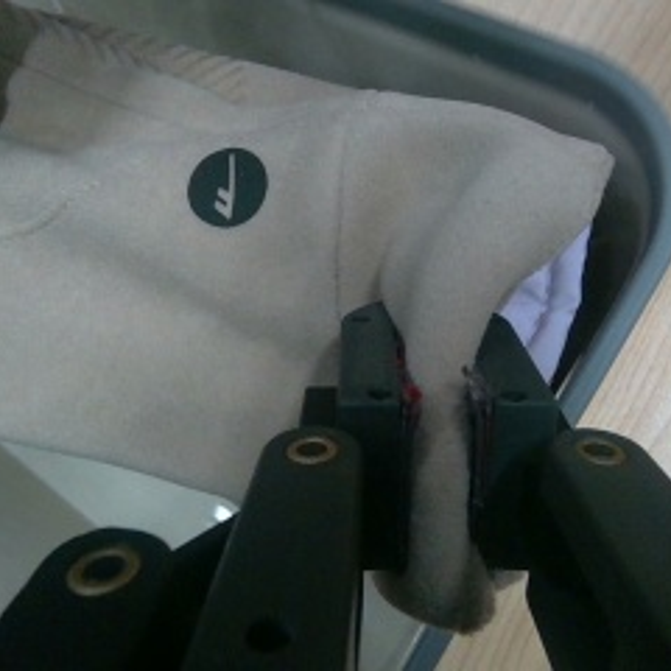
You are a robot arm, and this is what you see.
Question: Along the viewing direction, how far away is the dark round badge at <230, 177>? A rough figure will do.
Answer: About 13 cm

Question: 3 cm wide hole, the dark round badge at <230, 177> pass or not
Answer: Yes

